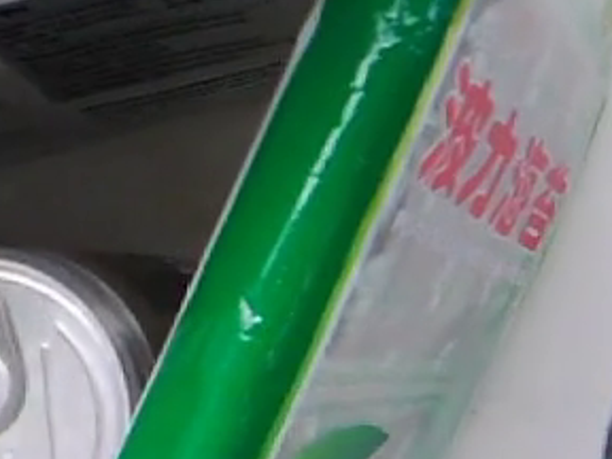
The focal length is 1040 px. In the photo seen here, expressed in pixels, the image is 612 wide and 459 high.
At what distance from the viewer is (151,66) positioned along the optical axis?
0.269 metres

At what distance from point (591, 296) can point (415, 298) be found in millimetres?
110

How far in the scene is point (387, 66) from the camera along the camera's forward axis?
174 mm

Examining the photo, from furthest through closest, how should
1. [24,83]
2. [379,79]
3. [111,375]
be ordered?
[24,83] > [111,375] > [379,79]

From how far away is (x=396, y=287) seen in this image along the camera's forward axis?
205 mm

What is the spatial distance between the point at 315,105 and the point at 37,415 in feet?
0.286

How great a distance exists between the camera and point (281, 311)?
0.176 meters

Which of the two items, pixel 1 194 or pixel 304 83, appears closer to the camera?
pixel 304 83

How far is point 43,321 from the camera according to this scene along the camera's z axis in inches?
8.29

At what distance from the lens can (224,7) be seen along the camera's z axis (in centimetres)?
24.2

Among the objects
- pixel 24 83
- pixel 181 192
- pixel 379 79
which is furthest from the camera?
pixel 181 192

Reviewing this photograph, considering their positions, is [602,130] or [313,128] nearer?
[313,128]

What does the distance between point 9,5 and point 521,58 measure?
110mm

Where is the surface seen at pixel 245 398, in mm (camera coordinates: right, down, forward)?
(-10, 28, 176)

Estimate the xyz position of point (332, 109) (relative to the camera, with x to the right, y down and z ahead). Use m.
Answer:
(0.004, -0.020, 0.176)

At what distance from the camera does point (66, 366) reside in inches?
8.27

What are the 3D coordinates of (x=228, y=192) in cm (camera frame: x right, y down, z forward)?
(-2.4, -1.2, 32.7)

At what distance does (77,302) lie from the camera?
0.209 meters

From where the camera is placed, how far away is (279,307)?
0.176 meters

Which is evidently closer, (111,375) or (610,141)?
(111,375)

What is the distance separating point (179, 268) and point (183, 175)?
0.035 m

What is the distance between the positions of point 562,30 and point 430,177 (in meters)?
0.058

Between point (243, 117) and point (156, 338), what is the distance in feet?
0.389
